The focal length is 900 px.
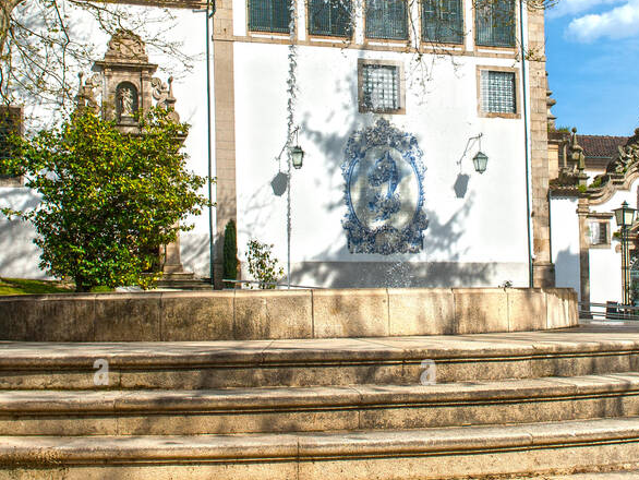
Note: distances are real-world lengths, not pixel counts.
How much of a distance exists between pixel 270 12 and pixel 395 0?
13.2 ft

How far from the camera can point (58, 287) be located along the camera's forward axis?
66.9 feet

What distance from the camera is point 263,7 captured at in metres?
25.6

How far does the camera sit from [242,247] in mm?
25096

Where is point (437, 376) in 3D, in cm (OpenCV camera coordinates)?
(75, 85, 567)

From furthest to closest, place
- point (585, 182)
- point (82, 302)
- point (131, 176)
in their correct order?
point (585, 182), point (131, 176), point (82, 302)

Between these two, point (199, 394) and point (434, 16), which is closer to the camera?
point (199, 394)

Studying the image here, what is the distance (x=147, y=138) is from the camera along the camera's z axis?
17.3 metres

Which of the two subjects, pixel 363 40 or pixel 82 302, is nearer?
pixel 82 302

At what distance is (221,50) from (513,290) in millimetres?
18851

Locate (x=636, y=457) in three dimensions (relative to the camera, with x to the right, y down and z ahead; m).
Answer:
(1.84, 1.26, 5.18)

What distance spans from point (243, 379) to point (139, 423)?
0.65 meters

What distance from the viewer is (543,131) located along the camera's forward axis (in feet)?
92.9

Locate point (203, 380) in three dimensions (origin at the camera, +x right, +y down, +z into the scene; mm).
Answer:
(-678, 825, 5626)

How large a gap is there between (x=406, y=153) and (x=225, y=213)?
5.85 meters

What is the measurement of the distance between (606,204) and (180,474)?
99.2 ft

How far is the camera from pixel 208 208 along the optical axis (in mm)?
24758

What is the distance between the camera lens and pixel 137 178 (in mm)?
16478

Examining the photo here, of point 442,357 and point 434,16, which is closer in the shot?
point 442,357

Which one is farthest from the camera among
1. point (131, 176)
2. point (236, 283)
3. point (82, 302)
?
point (236, 283)

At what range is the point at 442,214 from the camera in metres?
27.3

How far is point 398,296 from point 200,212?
1447 centimetres

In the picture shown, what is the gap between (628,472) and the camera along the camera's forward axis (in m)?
5.04
